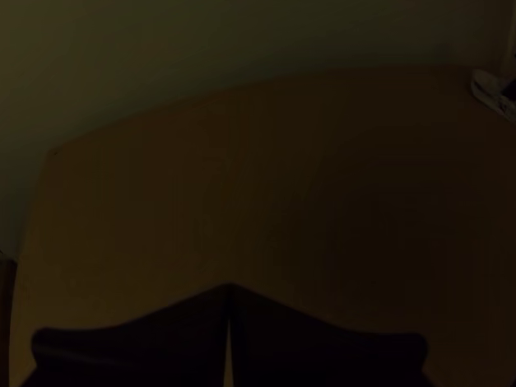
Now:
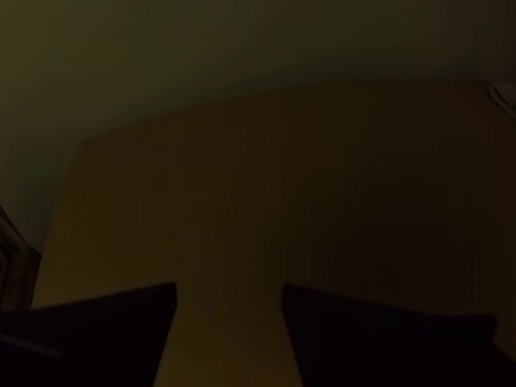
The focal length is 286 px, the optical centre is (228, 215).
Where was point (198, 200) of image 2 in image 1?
[169, 210]
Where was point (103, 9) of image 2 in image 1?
[63, 10]
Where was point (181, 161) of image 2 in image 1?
[150, 167]
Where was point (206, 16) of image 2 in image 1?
[172, 11]
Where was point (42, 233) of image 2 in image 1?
[19, 244]
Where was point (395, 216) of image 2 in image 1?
[378, 217]
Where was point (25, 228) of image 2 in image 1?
[1, 240]
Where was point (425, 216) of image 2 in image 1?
[410, 216]
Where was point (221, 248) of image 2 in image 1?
[195, 262]
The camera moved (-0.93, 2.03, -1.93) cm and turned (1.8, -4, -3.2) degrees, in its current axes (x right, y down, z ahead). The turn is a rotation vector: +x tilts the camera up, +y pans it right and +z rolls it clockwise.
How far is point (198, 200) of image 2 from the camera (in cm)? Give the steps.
In image 1: (169, 210)
Lens distortion: small
Without the rotation = (169, 210) rotated by (-1.8, 4, 3.2) degrees = (190, 216)
Disparity in y = 216 − 200 = 16 px
Pixels from centre = 216 − 215 = 1 px
Depth = (focal length × move down − pixels from centre × move ahead) ÷ disparity = (286 × 2.03 − 1 × (-1.93)) ÷ 16 = (580.58 − (-1.93)) ÷ 16 = 582.51 ÷ 16 = 36.4 cm
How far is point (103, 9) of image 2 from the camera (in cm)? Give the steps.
In image 1: (63, 10)
Lens distortion: too large to triangulate
Estimated depth ≈ 35.8 cm
